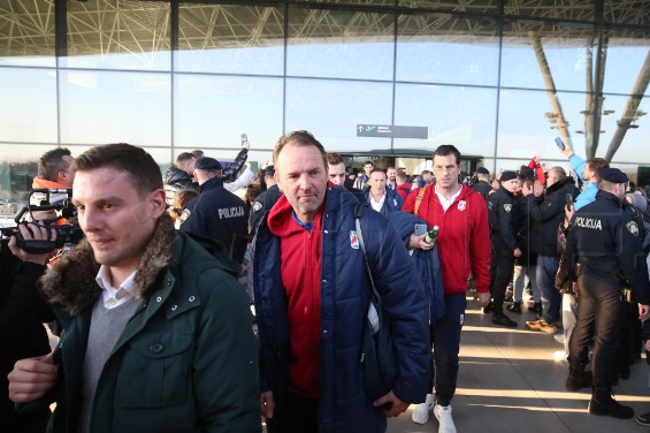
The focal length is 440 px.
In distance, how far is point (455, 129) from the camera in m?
13.4

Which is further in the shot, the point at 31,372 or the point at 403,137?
the point at 403,137

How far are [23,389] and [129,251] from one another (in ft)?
1.81

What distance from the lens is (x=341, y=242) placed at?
212cm

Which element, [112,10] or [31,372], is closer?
[31,372]

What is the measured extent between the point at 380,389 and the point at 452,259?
75.3 inches

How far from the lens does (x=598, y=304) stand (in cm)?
408

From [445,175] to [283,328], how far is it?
2.18 m

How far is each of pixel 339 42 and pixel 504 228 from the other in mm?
9124

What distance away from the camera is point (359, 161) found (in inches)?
536

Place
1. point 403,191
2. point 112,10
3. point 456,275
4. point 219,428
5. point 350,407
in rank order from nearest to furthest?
1. point 219,428
2. point 350,407
3. point 456,275
4. point 403,191
5. point 112,10

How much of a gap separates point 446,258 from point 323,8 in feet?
38.4

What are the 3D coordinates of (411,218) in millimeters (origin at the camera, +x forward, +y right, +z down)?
(3340, 668, 12)

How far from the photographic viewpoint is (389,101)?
13.5 metres

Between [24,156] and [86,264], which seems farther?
[24,156]

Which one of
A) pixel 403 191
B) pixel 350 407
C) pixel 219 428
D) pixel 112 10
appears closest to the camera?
pixel 219 428

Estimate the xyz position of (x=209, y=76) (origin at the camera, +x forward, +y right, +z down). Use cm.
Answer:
(1349, -330, -411)

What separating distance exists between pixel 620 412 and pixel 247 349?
4.02 metres

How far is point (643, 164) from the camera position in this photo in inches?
517

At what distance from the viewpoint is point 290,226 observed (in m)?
2.32

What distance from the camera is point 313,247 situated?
2.23 m

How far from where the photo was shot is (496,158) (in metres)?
13.4

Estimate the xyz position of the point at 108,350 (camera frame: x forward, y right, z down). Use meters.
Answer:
(1.59, -0.72, 0.45)
